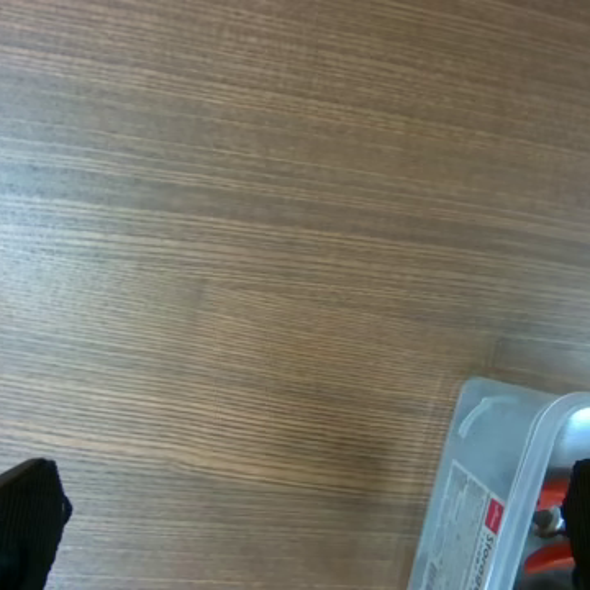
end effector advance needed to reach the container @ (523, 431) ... 95 millimetres
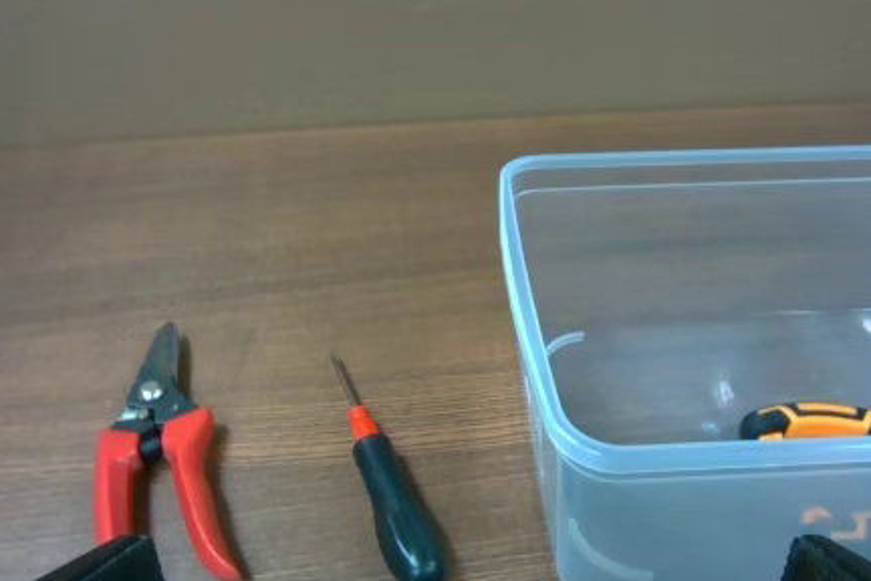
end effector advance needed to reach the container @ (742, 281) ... 264 millimetres
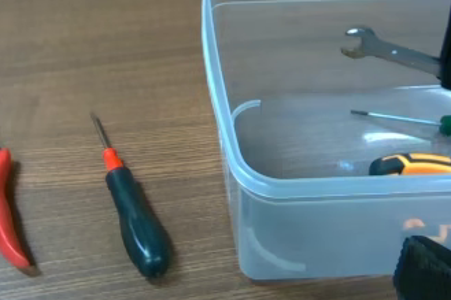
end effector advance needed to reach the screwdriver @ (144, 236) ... 120 millimetres
